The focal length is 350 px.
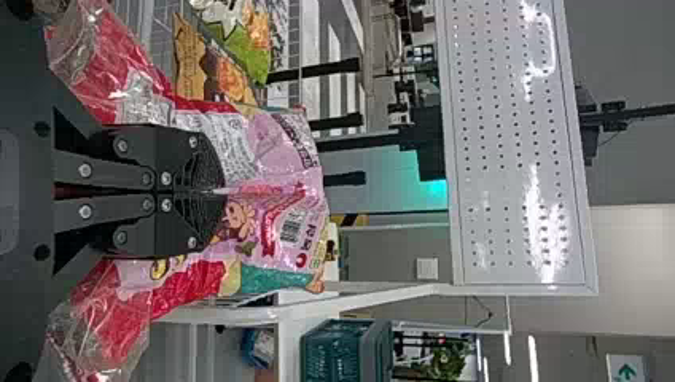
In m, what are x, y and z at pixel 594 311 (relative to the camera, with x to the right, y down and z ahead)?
(1.343, 0.649, 1.826)

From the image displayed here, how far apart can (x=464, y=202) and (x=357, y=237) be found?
173.3 cm

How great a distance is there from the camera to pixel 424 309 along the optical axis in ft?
6.702

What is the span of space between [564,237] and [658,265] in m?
1.882

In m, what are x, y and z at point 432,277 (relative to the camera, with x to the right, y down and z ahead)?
(0.534, 0.527, 2.060)

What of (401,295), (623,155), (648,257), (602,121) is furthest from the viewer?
(623,155)

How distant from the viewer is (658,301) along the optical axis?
5.774ft

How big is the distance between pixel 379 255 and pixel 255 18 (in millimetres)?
1808

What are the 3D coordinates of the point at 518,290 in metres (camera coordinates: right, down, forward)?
(0.250, 0.144, 0.489)

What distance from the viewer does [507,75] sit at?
20.97 inches

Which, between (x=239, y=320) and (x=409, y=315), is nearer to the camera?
(x=239, y=320)

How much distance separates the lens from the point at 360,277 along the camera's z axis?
7.173 ft

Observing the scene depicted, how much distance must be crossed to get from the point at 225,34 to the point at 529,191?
0.499 metres

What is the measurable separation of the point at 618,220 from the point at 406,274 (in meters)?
1.187

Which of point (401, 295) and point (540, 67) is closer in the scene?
point (401, 295)

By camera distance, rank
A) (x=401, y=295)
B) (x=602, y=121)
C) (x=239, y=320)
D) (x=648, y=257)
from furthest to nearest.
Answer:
(x=648, y=257) > (x=602, y=121) > (x=401, y=295) > (x=239, y=320)

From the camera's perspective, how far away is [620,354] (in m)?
2.504

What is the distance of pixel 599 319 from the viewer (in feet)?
5.960

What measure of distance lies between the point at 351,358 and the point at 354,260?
120.7 cm

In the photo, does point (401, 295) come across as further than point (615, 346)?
No

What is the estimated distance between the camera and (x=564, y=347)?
2627 millimetres

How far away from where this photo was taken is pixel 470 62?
0.547 m

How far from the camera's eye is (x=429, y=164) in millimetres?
1510
